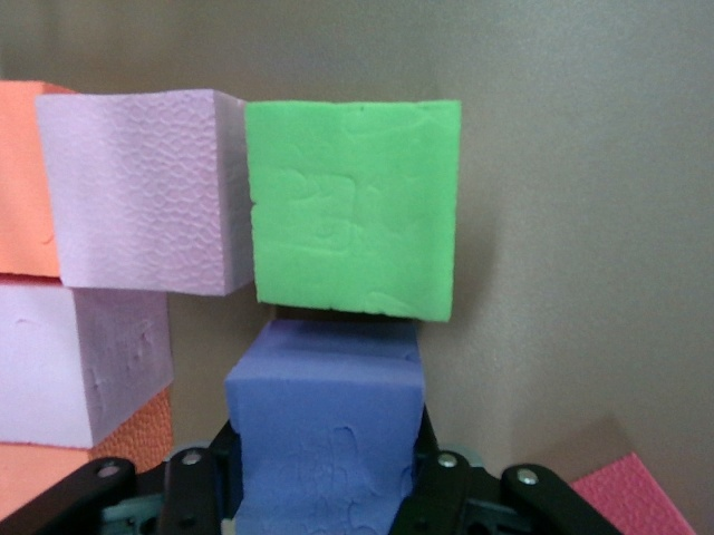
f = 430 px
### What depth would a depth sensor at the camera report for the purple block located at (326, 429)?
Roughly 12.4 centimetres.

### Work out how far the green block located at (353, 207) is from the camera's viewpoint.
Looks like 12.0 centimetres.

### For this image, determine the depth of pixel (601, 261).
That's 16.8 centimetres.

